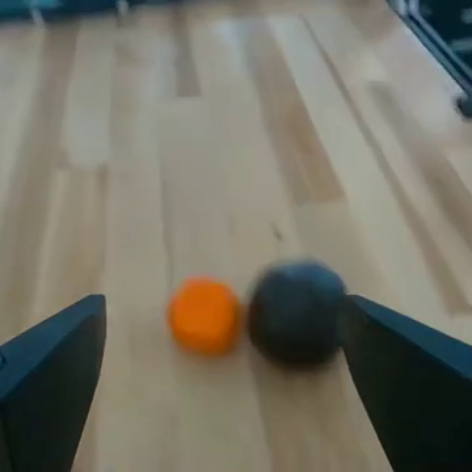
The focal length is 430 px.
In the image, the sideways direction away from the near-black fruit near (296, 312) for the gripper is left.
direction to move the small orange fruit near (205, 316) to reach the near-black fruit near (296, 312), left or right: right
The vertical direction in the image that takes the gripper away from the small orange fruit near (205, 316) is up.
